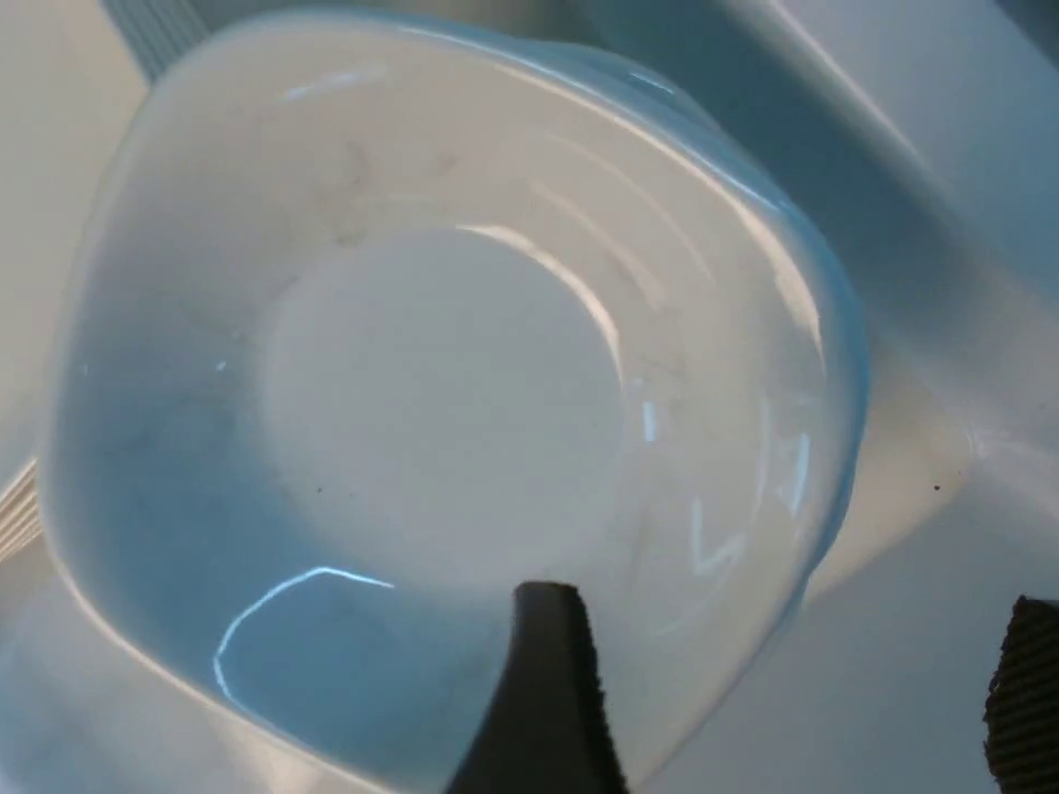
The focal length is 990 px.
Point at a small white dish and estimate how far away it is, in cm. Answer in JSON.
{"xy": [461, 354], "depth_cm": 18.5}
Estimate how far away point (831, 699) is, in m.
0.287
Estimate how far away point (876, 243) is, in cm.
22.7
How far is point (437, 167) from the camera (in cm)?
16.6
